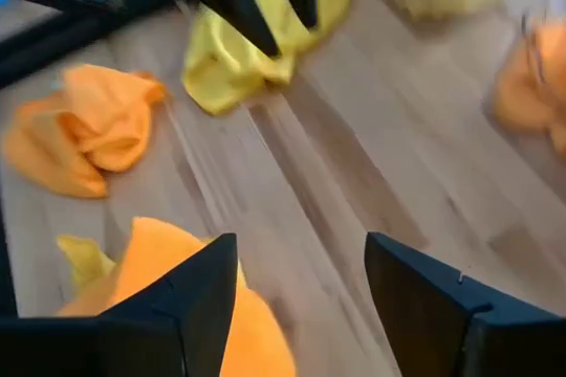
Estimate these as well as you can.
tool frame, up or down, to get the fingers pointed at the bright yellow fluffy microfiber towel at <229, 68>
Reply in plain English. In the tool frame, the vertical direction toward the bright yellow fluffy microfiber towel at <229, 68> is up.
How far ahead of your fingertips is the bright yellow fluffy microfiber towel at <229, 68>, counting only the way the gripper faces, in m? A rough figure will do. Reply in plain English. Along the tool axis, the bright yellow fluffy microfiber towel at <229, 68> sits beyond the tool tip by 0.31m.
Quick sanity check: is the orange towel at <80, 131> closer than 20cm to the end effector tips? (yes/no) no
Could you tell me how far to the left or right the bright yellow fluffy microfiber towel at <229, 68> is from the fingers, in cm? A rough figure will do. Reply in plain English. In the left-right direction, the bright yellow fluffy microfiber towel at <229, 68> is displaced from the claw by 6cm to the left.
